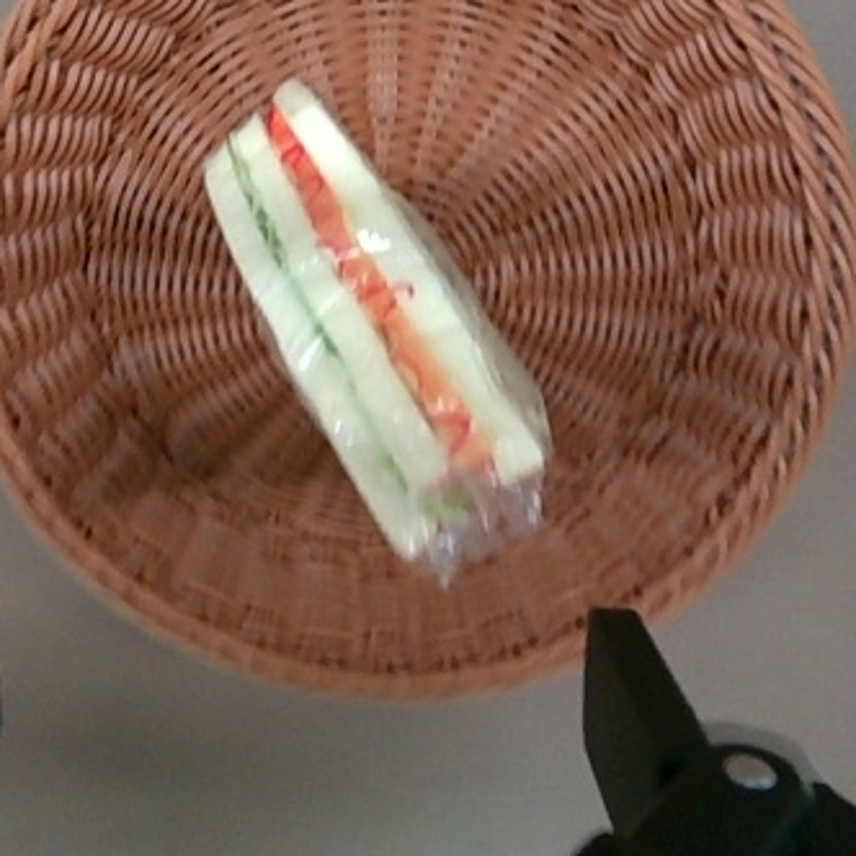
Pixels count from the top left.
<question>To get my fingers lined up with the basket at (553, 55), which way and how far do I move sideways? I need it in cm. Use a full sentence.</question>
<answer>For the fingers to line up with the basket, the hand should shift 7.4cm to the right.</answer>
<question>How far forward is the basket, measured from the fingertips along where the gripper points? I need it in cm. Use a full sentence.</question>
<answer>The approach depth from the fingertips to the basket is about 19.1cm.</answer>
<question>As seen by the hand camera, should the hand move up or down to line up on the basket? Use a full sentence.</question>
<answer>As shown by the wrist cam, the gripper reaches the basket in aim by moving up.</answer>
